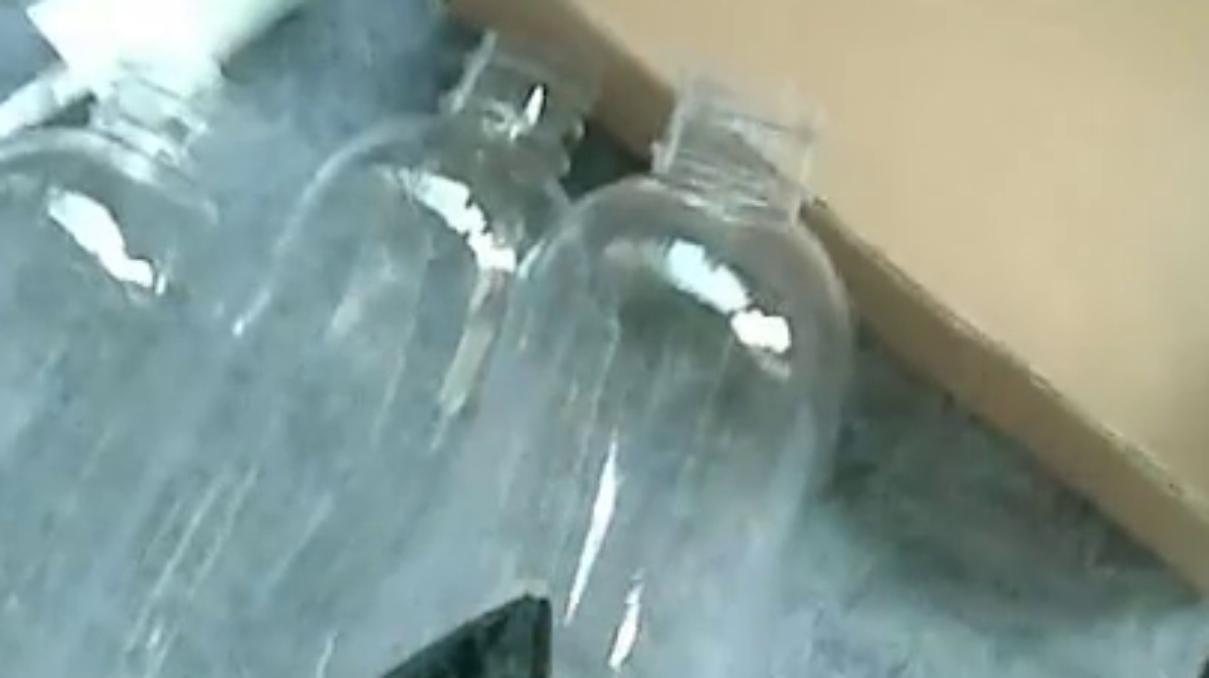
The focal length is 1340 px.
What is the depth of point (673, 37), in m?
0.21
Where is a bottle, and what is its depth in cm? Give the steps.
Pixel: (294, 506)
Opposite edges: (222, 380), (431, 488)
Span in the image = √((431 − 222)² + (488 − 380)²) = 235 px
Physical span ≈ 3.5 cm
Depth = focal length × physical span / span in the image = 1340 × 3.5 / 235 = 20.0 cm
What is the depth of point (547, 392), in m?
0.20
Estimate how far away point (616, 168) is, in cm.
20.9
